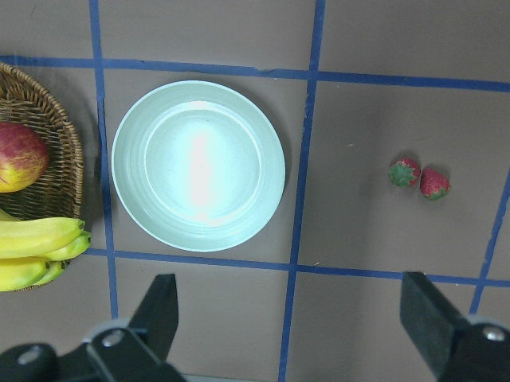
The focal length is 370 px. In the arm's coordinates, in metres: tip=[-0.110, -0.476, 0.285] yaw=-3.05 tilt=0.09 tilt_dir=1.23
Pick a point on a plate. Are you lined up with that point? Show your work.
Plate: at (199, 162)
Spot straight below the gripper: (285, 153)
Offset right in the picture ~ -0.100 m
Offset up in the picture ~ -0.009 m
Picture right, in the arm's axes = (cos(yaw), sin(yaw)) = (cos(-3.05), sin(-3.05)) = (-0.996, -0.091)
Picture up, in the arm's axes = (-sin(yaw), cos(yaw)) = (0.091, -0.996)
Move = offset right * picture right + offset up * picture up = -0.100 * (-0.996, -0.091) + (-0.009) * (0.091, -0.996) = (0.099, 0.018) m
Target = tip + move = (-0.110, -0.476) + (0.099, 0.018) = (-0.011, -0.458) m
Length of the move = sqrt(0.099**2 + 0.018**2) = 0.101 m
Lined up (within 0.02 m)? 0.101 >= 0.02, so no
